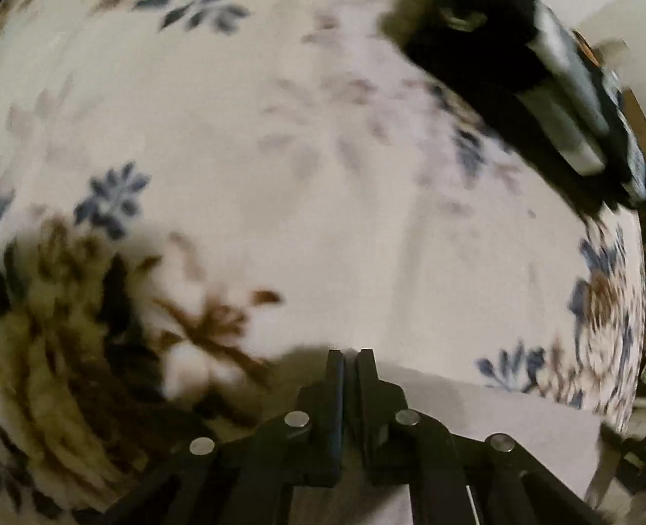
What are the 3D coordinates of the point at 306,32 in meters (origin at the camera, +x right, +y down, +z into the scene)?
(-0.013, -0.143, 0.150)

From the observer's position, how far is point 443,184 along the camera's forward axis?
16.7 centimetres

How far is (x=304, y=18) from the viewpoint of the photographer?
0.15 meters

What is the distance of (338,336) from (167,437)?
8.8 centimetres

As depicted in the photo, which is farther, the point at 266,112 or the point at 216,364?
the point at 266,112

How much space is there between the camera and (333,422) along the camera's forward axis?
7.7 centimetres

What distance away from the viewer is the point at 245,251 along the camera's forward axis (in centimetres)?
12.3

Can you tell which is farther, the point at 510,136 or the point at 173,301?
the point at 510,136

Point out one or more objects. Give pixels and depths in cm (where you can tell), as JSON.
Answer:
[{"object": "small white cloth", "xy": [562, 441]}, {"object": "floral bedspread", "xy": [255, 179], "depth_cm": 12.9}]

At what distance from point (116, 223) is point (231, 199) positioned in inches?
2.01

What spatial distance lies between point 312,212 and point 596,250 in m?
0.34

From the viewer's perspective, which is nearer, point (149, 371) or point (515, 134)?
point (149, 371)

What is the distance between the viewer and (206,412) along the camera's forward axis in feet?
0.35

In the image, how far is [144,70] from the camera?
114 mm

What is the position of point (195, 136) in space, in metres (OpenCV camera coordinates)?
(-0.058, -0.057, 0.121)

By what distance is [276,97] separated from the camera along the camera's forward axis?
5.42 inches

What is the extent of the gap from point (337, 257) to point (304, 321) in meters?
0.03

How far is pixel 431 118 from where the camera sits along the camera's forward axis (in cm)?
17.5
